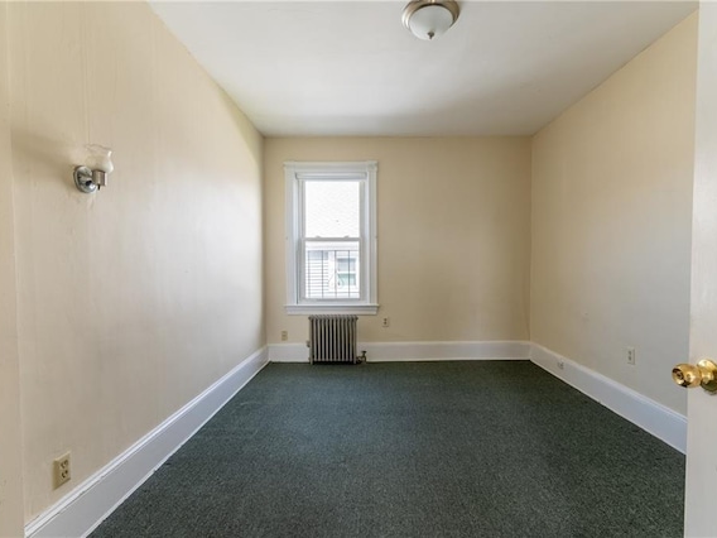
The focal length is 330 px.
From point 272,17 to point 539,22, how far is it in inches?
60.7

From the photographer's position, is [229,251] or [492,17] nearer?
[492,17]

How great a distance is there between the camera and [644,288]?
85.9 inches

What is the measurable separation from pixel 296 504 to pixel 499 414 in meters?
1.55

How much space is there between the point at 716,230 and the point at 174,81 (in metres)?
2.55

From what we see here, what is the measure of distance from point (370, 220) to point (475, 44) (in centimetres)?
198

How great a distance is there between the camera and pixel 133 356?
1.70 meters

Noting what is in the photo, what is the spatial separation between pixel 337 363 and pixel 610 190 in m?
2.96

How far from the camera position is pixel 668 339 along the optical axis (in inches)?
79.4

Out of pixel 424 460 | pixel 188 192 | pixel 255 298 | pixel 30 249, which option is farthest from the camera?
pixel 255 298

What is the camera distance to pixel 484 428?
2.19 meters

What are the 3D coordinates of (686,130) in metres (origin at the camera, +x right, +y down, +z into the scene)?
(1.89, -0.80, 1.87)

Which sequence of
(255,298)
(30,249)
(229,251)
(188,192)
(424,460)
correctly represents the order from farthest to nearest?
(255,298), (229,251), (188,192), (424,460), (30,249)

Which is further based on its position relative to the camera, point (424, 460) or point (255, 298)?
point (255, 298)

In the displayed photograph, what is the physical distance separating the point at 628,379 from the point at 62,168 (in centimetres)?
341

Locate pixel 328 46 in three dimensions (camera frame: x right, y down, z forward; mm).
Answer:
(-187, -1428, 2149)

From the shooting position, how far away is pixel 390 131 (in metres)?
3.59

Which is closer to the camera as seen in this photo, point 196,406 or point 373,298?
point 196,406

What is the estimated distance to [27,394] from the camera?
1.17m

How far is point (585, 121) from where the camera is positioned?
278 centimetres

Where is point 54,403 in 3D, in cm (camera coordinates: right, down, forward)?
(-113, 50, 128)

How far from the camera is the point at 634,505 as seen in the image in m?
1.48

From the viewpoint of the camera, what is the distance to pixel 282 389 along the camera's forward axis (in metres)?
2.98
